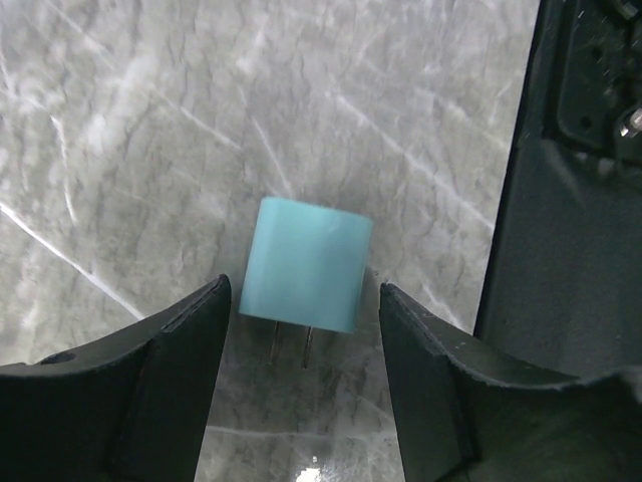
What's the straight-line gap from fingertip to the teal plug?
0.7 inches

